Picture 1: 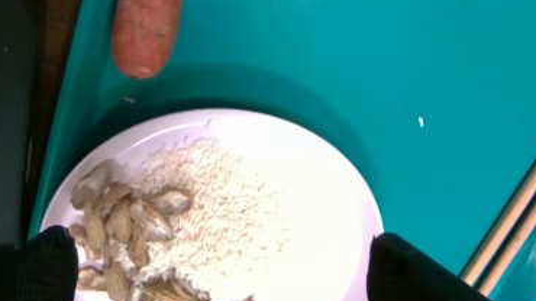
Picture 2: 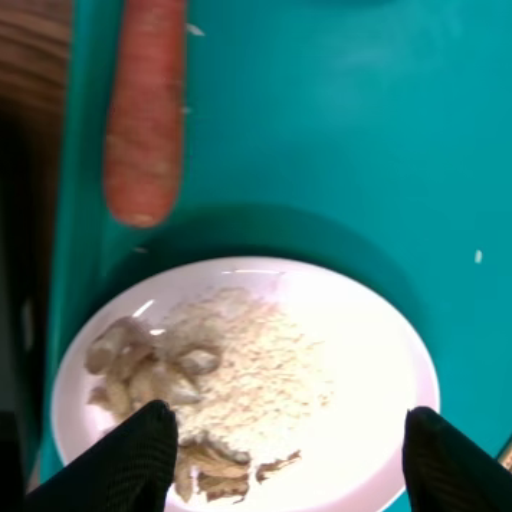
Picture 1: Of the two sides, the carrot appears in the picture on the left.
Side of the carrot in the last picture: left.
